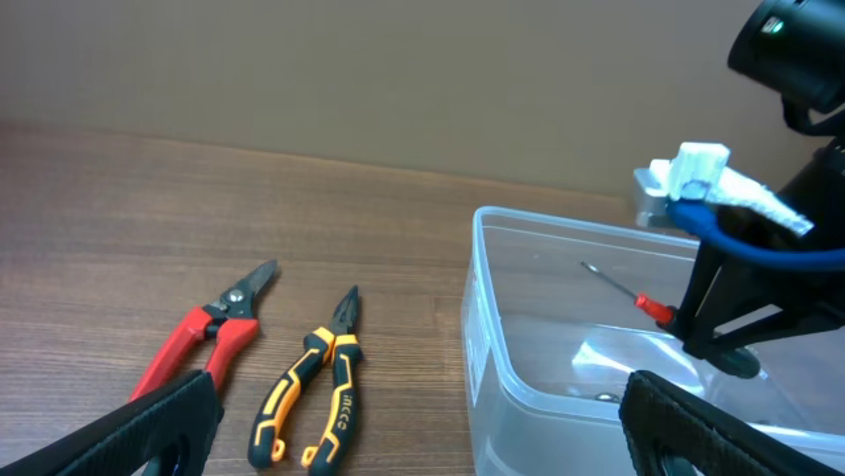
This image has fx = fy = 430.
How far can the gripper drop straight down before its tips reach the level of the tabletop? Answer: 17.2 centimeters.
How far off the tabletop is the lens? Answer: 25.1 centimeters.
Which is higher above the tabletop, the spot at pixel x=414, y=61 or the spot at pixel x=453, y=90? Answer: The spot at pixel x=414, y=61.
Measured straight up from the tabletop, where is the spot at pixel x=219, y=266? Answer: 0.0 centimeters.
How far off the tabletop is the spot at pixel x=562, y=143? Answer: 7.0 centimeters.
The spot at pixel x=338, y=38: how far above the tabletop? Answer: 16.0 centimeters.
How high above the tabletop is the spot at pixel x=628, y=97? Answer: 15.0 centimeters.
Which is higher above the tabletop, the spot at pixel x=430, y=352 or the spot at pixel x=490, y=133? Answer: The spot at pixel x=490, y=133.
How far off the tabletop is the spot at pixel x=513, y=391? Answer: 9.4 centimeters.
